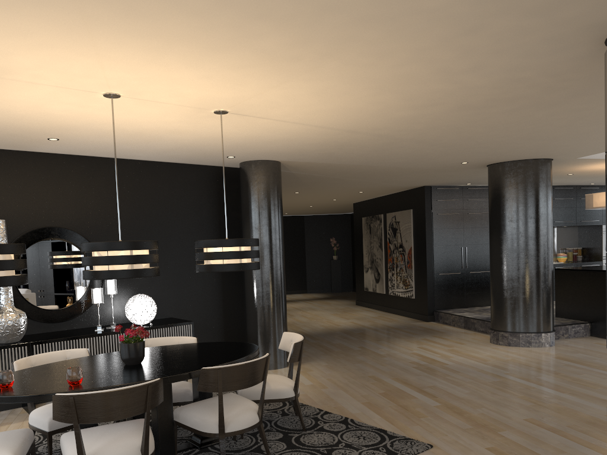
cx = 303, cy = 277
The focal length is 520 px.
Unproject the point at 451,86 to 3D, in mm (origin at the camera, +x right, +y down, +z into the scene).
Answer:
(1104, -1419, 3890)

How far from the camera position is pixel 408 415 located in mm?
4835

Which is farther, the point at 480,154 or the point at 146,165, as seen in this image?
the point at 480,154

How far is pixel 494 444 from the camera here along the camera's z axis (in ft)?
13.4

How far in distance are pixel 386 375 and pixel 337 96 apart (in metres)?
3.57

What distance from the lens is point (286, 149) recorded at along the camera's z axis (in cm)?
609

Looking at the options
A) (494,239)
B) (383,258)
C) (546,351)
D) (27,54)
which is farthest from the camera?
(383,258)

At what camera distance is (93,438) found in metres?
3.28

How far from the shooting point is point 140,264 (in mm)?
3744

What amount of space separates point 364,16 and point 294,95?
1375 mm

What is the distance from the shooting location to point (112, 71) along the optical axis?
3.30m

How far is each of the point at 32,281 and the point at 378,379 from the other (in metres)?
4.02

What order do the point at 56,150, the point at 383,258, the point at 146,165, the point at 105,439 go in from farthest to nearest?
the point at 383,258 → the point at 146,165 → the point at 56,150 → the point at 105,439

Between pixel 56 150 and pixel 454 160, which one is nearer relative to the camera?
pixel 56 150

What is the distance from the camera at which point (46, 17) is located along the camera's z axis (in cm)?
252

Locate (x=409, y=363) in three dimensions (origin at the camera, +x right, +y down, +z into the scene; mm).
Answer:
(1406, 1141, 6952)

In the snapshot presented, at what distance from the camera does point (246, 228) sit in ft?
22.5

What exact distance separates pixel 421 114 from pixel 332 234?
1363 centimetres

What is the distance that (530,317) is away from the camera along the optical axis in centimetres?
766

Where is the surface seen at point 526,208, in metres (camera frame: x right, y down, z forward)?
(3.22, -1.00, 7.58)

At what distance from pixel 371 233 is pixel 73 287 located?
8.23 m

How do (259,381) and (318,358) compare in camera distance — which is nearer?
(259,381)

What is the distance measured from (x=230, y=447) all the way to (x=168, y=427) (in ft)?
2.06
